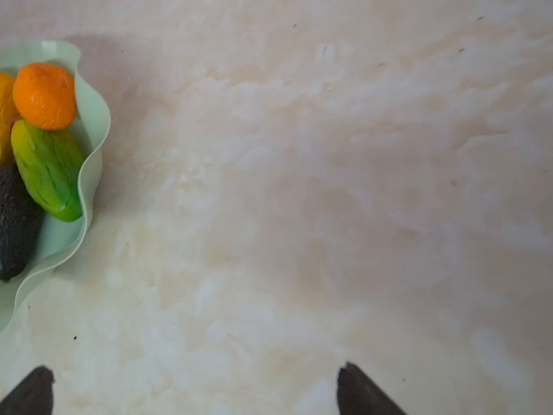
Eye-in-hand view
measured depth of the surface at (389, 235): 8.5 inches.
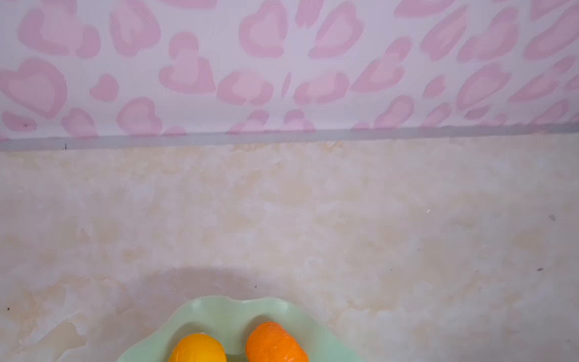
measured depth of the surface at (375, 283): 15.5 inches.
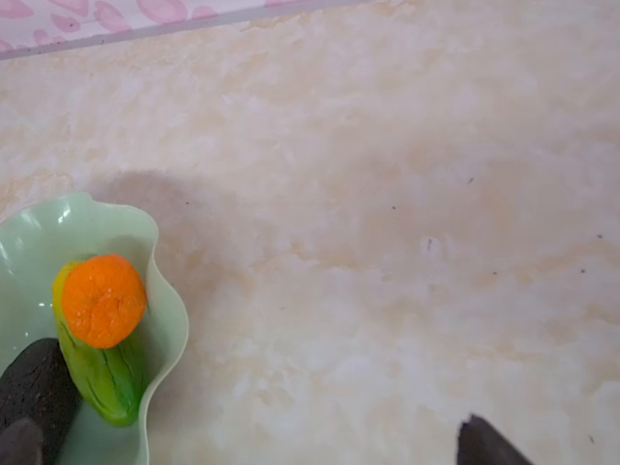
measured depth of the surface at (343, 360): 11.5 inches.
